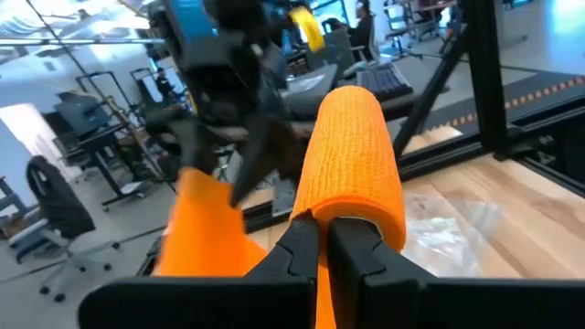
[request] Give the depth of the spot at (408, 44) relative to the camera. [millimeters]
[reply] ~4654 mm
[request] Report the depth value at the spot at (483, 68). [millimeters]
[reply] ~488 mm
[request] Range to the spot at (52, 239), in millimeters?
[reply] ~2317 mm
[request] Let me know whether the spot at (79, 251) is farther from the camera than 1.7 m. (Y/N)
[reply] Y
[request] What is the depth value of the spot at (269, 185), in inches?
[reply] ~29.4 in
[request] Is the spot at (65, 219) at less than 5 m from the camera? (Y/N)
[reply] Y
